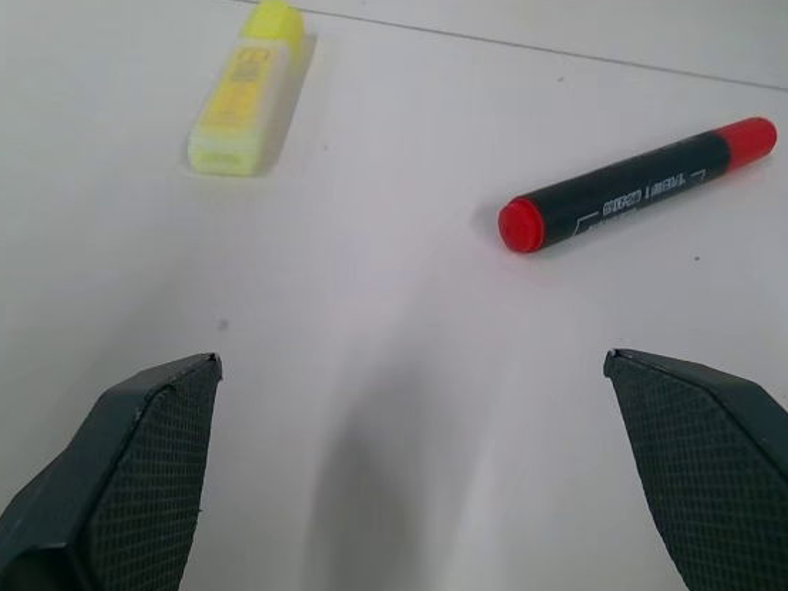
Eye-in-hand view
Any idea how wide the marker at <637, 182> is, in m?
The marker at <637, 182> has a width of 0.018 metres.
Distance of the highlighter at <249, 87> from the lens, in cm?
Relative to the camera, the highlighter at <249, 87> sits at a depth of 21.6 centimetres.
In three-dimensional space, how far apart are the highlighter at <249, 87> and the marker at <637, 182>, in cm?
The actual distance between the highlighter at <249, 87> and the marker at <637, 182> is close to 14.6 centimetres.
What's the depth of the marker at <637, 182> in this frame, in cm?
The distance between the lens and the marker at <637, 182> is 19.0 centimetres.
